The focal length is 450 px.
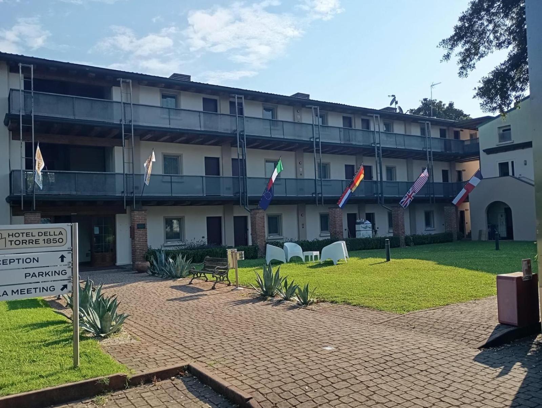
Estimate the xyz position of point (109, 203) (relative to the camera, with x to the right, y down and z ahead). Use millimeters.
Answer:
(-7766, -24, 21859)

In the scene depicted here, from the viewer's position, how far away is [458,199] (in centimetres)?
2978

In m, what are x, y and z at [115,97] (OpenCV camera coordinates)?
(-7.69, -5.26, 22.39)

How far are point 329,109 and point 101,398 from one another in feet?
90.5

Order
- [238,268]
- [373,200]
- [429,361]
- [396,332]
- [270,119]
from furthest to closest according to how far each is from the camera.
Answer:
[373,200], [270,119], [238,268], [396,332], [429,361]

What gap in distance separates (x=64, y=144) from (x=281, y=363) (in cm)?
1956

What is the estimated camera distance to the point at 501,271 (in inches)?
563

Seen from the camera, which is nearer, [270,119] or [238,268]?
[238,268]

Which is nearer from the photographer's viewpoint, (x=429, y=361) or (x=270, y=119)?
(x=429, y=361)

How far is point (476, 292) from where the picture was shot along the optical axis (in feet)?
35.1

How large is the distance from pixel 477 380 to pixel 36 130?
803 inches

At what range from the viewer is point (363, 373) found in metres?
5.51

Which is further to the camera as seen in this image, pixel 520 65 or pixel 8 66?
pixel 8 66

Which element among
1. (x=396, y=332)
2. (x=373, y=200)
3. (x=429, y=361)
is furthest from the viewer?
(x=373, y=200)

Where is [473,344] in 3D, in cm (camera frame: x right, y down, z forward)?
(297, 206, 666)

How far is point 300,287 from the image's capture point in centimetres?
1184

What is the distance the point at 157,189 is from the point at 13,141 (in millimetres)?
6522

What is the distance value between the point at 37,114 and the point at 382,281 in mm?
15655

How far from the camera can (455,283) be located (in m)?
12.3

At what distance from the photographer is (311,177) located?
2983cm

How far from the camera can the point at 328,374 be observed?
5.50 meters

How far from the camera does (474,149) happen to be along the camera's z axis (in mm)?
36375

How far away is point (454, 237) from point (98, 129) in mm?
25871
